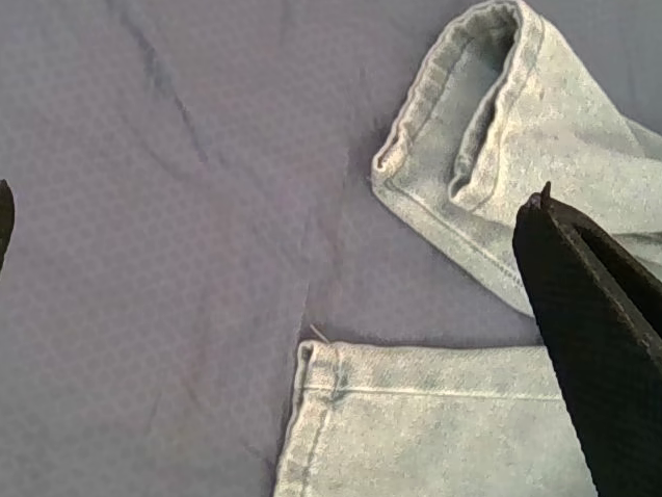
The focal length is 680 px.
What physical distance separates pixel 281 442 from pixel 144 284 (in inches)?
3.95

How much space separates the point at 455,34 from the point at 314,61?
0.09m

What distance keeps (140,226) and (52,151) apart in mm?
57

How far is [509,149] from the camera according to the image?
37.7 centimetres

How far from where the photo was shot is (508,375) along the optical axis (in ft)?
1.25

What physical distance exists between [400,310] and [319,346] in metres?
0.05

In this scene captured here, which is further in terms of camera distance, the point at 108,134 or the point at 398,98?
the point at 398,98

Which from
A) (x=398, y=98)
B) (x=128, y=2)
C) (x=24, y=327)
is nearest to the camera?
(x=24, y=327)

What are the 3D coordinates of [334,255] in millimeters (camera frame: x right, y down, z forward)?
(0, 3, 356)

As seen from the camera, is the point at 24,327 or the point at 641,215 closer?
the point at 24,327

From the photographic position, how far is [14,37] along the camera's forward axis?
0.31 metres

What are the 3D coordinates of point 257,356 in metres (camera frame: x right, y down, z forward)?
(-0.037, 0.052, 0.330)

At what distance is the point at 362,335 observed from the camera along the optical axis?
1.168ft

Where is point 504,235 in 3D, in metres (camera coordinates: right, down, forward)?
(0.093, -0.008, 0.395)

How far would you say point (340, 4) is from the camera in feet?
1.28

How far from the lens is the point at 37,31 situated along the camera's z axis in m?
0.32

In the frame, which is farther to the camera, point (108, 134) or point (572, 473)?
point (572, 473)

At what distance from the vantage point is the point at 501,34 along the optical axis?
0.40 metres

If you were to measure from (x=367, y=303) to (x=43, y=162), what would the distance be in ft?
0.58

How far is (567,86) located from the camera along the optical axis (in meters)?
0.39

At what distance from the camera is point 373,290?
1.190 feet

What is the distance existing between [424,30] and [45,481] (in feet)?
1.04

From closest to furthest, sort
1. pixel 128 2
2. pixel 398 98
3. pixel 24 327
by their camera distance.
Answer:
pixel 24 327
pixel 128 2
pixel 398 98
